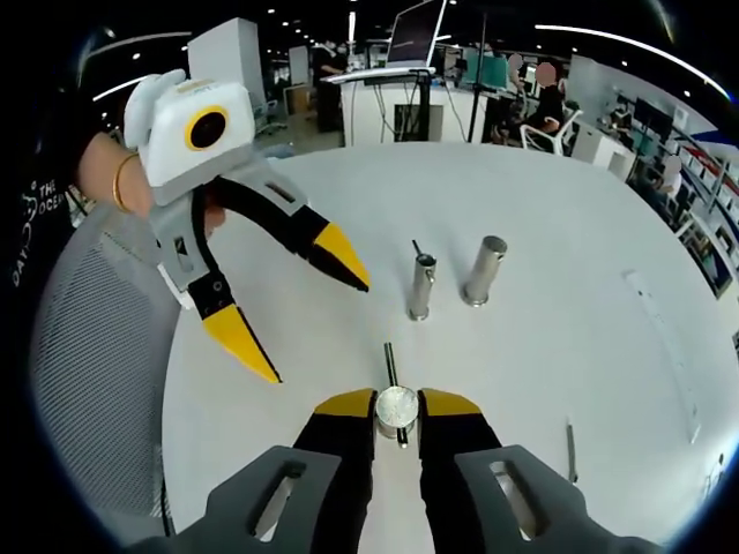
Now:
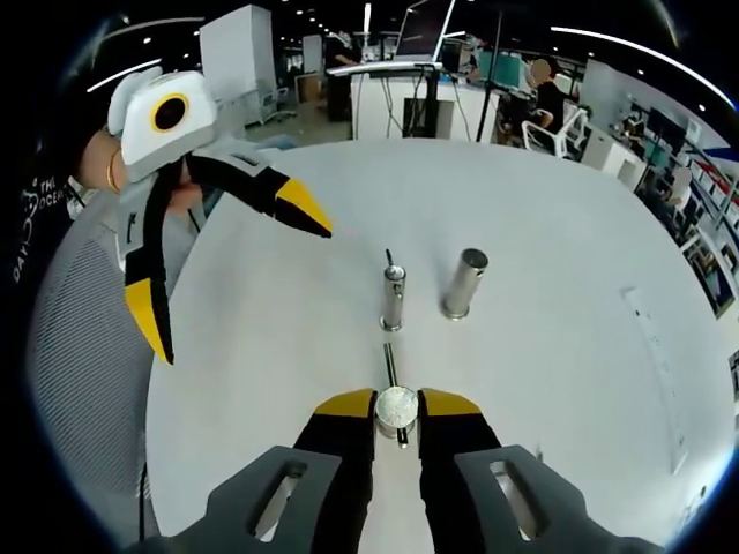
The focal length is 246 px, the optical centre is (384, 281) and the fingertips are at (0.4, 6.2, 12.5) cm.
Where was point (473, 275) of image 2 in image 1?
[493, 260]
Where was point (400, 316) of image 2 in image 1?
[426, 304]
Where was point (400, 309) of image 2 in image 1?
[427, 297]
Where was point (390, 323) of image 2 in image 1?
[417, 312]
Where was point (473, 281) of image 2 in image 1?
[494, 266]
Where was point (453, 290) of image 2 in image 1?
[473, 277]
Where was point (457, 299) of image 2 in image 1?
[478, 286]
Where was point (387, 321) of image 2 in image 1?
[413, 310]
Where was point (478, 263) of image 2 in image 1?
[499, 248]
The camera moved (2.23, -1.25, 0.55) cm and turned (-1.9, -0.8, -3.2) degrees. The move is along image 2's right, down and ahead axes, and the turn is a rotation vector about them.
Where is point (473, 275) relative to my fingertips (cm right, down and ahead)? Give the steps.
In image 1: (493, 260)
Lens distortion: too large to triangulate
Depth: about 16.0 cm
Right of the camera: about 6.0 cm
Down from the camera: about -0.4 cm
Offset = (right, down, depth) - fingertips = (6.0, -0.4, 16.0) - (0.4, 6.2, 12.5) = (5.6, -6.6, 3.5) cm
Between the fingers? no
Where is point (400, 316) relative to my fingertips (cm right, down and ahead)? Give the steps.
In image 1: (426, 304)
Lens distortion: small
Without the rotation = (426, 304) rotated by (1.9, 0.8, 3.2) degrees = (428, 298)
Parallax in x = 428 - 400 = 28 px
Pixels from centre = 428 - 384 = 44 px
Depth = (focal length * move right - pixels from centre * move ahead) / parallax = (246 * 2.23 - 44 * 0.55) / 28 = (548.58 - 24.2) / 28 = 524.38 / 28 = 18.7 cm
Right of the camera = (x - centre x) * depth / focal length = (400 - 384) * 18.7 / 246 = 1.2 cm
Down from the camera = (y - centre y) * depth / focal length = (316 - 281) * 18.7 / 246 = 2.7 cm
Offset = (right, down, depth) - fingertips = (1.2, 2.7, 18.7) - (0.4, 6.2, 12.5) = (0.8, -3.5, 6.2) cm
Between the fingers? no
